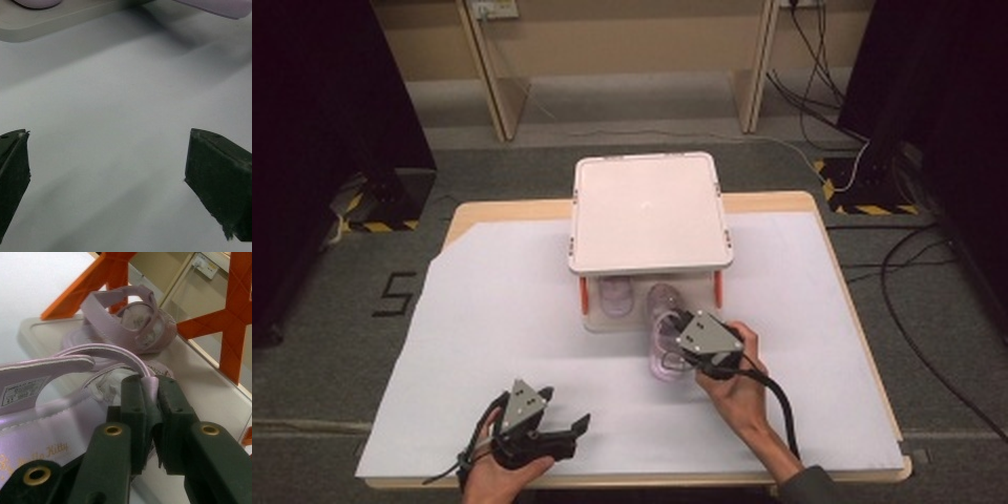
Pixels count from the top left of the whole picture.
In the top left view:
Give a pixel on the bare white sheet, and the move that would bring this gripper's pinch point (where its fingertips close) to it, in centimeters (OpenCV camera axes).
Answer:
(104, 95), offset (-0.8, -3.0, 5.3)

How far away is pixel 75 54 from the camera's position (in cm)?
18.9

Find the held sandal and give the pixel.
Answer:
[219,5]

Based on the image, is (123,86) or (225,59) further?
(225,59)

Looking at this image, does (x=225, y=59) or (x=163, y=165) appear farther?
(x=225, y=59)

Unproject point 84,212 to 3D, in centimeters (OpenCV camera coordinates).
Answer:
(-2.1, 4.4, 11.4)

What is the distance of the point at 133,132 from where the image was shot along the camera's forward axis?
151 millimetres

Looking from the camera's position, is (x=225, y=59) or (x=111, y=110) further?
(x=225, y=59)

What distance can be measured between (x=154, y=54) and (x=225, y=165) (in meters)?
0.154

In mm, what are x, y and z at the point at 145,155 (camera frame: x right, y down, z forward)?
(11, 18, 142)

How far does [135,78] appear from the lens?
0.184 meters

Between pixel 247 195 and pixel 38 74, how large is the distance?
152 millimetres

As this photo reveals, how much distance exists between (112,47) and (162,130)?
0.094 m

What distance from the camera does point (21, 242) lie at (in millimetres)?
99

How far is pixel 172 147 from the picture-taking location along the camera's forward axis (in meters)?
0.151

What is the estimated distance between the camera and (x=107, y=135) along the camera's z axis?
146 mm

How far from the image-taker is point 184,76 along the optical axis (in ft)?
0.647

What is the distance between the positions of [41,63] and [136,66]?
0.254ft

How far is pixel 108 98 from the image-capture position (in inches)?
6.52
